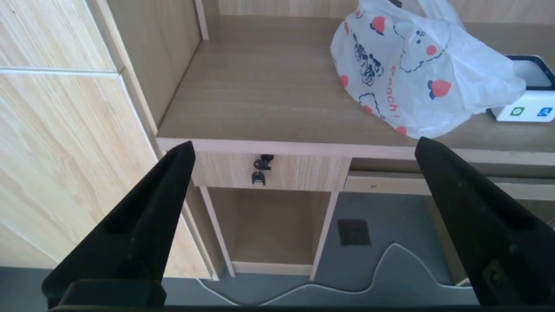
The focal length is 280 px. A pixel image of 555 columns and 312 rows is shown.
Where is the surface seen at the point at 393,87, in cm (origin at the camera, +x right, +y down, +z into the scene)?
(16.6, -11.1, 40.6)

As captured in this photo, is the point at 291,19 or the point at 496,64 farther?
the point at 291,19

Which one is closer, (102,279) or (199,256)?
(102,279)

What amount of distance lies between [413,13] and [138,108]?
415 mm

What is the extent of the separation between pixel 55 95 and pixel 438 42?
0.521 metres

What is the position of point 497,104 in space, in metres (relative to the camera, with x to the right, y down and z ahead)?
(0.290, -0.080, 0.372)

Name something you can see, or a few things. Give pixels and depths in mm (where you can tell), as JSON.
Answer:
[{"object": "bag", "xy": [417, 61], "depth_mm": 366}, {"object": "scanner", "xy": [527, 95]}]

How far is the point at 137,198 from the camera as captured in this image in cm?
9.2

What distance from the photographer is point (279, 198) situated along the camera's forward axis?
3.445ft

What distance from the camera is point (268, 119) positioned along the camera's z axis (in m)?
0.487

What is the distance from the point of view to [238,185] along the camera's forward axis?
22.10 inches

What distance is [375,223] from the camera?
3.669ft

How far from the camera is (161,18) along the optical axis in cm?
46.1

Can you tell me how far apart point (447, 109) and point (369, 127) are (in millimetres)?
119

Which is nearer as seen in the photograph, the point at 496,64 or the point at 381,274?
the point at 496,64

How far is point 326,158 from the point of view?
494mm

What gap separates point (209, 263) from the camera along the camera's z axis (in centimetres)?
86.3

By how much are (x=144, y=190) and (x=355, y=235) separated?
1.083m
